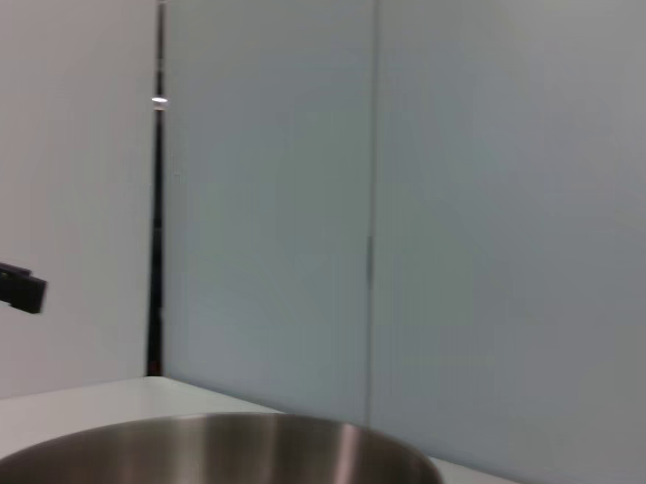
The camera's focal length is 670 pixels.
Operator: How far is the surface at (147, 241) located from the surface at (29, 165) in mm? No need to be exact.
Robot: 181 mm
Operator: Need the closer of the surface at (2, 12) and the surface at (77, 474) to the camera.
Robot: The surface at (77, 474)
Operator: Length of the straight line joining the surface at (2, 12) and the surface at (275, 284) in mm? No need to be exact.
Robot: 437 mm
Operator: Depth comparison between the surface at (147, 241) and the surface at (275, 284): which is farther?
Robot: The surface at (147, 241)
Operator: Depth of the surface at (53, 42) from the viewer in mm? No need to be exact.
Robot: 819 mm
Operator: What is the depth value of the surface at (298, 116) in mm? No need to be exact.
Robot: 750 mm
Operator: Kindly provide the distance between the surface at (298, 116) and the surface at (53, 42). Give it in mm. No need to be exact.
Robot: 318 mm
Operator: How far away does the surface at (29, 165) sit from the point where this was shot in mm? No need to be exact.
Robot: 809 mm
